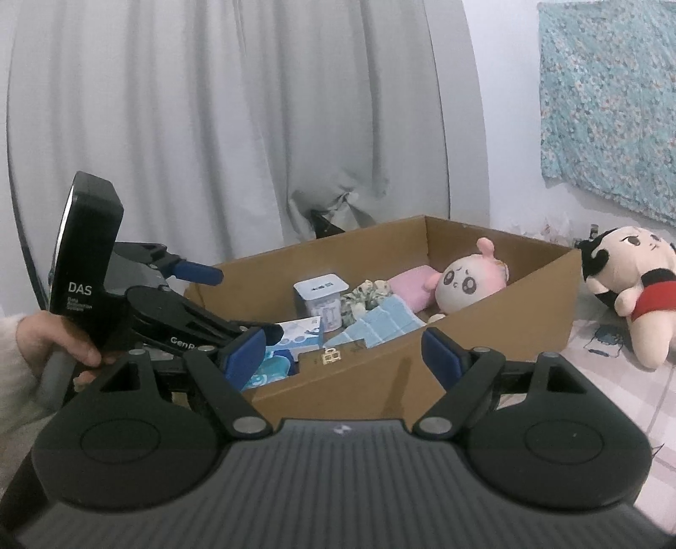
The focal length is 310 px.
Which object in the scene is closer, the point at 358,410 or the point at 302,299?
the point at 358,410

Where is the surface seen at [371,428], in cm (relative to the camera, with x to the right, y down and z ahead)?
(0.6, 3.4, 5.5)

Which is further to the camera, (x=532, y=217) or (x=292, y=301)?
(x=532, y=217)

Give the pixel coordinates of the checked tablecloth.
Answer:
(613, 380)

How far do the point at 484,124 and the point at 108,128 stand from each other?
1.483 meters

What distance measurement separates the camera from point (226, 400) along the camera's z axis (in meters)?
0.064

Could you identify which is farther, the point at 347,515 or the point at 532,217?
the point at 532,217

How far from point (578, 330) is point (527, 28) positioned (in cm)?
191.9

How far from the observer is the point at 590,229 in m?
1.343

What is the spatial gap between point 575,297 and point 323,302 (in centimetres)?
28.7

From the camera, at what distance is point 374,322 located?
351 millimetres

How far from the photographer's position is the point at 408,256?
47.8 centimetres

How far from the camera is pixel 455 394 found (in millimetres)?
67

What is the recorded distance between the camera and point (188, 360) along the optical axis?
0.080 m

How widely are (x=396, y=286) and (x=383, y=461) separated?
1.266 ft

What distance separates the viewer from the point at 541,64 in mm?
1273

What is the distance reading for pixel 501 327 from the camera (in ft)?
0.669

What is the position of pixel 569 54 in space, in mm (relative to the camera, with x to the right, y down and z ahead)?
(1221, -1095, 1085)
